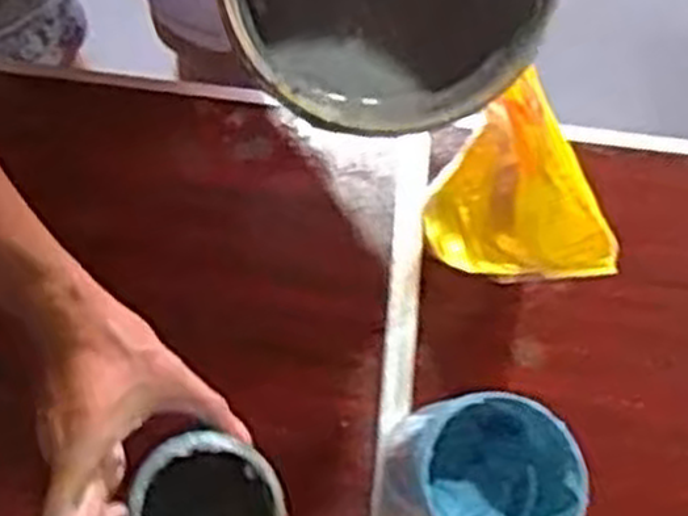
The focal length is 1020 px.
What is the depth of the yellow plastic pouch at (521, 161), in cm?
58.6
